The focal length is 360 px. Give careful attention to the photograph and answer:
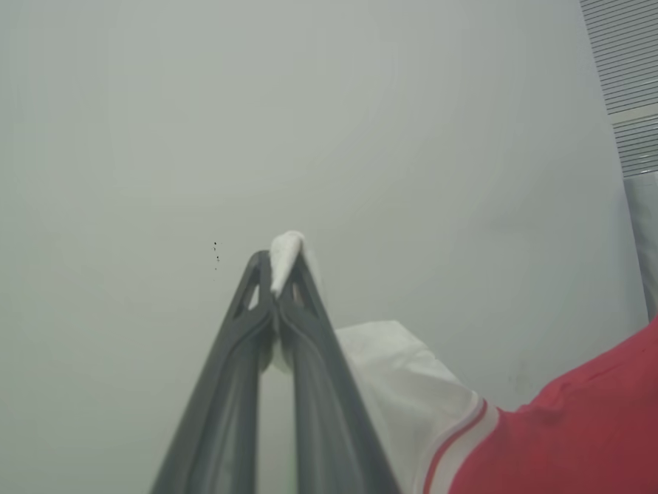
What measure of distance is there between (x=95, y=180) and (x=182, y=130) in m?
0.171

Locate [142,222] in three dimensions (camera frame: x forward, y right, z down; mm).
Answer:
(581, -314, -41)

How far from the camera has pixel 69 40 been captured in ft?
1.877

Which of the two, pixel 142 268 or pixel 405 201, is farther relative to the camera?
pixel 405 201

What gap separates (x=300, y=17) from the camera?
749mm

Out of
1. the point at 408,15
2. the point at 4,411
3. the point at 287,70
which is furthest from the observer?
the point at 408,15

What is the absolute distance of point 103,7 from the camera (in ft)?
1.970

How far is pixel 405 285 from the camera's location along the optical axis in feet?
2.464

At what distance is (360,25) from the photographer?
80.1cm

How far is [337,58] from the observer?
0.767 m

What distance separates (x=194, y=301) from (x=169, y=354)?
0.093 metres

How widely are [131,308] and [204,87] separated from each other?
42.0 centimetres

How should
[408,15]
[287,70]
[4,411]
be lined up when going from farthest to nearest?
[408,15] > [287,70] > [4,411]

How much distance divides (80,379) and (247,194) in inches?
15.86

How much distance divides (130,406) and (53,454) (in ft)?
0.406

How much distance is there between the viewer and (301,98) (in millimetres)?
722

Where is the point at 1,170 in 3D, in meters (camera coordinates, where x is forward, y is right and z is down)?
(0.509, -0.518, -0.121)

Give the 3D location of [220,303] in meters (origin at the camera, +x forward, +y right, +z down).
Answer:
(0.610, -0.186, 0.097)

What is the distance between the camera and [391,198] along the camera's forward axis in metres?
0.767

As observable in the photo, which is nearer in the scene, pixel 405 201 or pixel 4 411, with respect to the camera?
pixel 4 411

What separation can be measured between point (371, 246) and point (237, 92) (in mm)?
397

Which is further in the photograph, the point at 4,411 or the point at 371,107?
the point at 371,107

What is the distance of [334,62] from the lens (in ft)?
2.501
